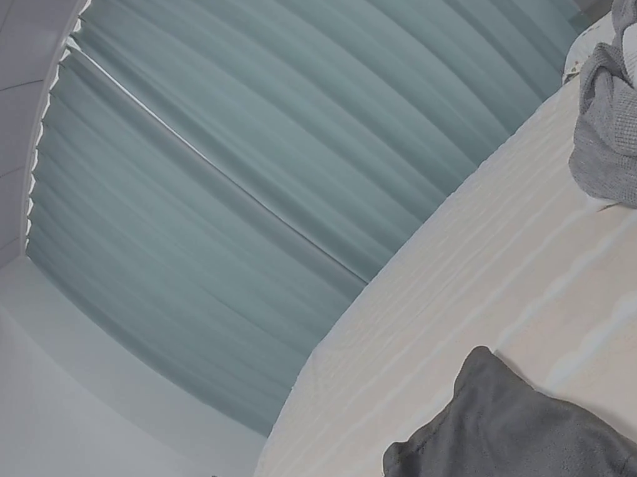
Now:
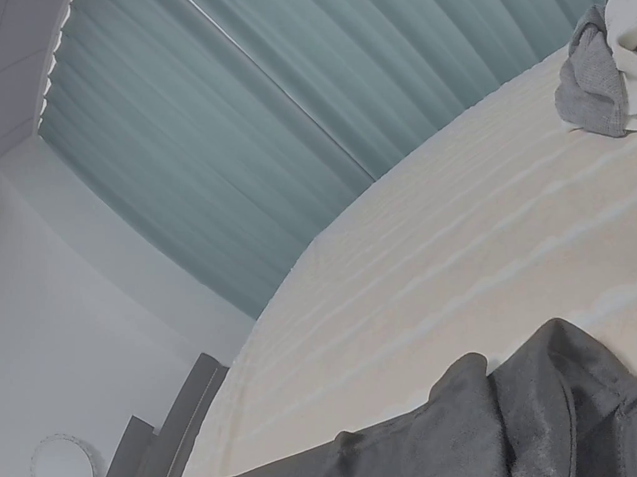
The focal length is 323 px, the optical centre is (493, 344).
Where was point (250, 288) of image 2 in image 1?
[255, 404]
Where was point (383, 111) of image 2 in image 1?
[365, 212]
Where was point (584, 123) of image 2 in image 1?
[629, 198]
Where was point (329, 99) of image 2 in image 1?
[309, 206]
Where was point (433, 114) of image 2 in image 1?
[418, 210]
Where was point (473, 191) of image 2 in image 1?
[493, 307]
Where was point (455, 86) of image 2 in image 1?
[435, 178]
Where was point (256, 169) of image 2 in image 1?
[246, 285]
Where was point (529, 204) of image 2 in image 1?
[595, 334]
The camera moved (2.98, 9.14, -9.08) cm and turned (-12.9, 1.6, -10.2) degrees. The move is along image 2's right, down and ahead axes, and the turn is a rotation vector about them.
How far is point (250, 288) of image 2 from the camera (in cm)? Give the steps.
In image 1: (255, 404)
Lens distortion: too large to triangulate
Estimated depth ≈ 202.5 cm
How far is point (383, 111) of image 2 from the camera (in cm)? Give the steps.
In image 1: (365, 212)
Lens distortion: too large to triangulate
Estimated depth ≈ 123.9 cm
